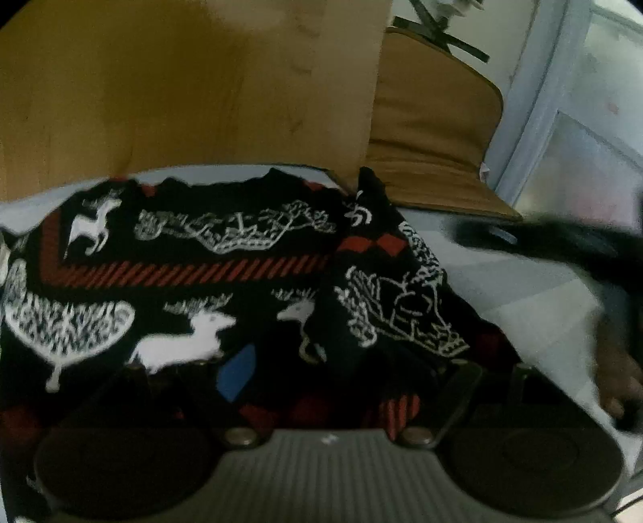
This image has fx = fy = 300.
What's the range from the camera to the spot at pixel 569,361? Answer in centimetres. 22.0 cm.
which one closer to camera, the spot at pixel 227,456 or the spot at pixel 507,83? The spot at pixel 227,456.
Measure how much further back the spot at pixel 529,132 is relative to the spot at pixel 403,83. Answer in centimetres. 10.3 cm.
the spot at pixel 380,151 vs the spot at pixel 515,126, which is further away The spot at pixel 515,126.
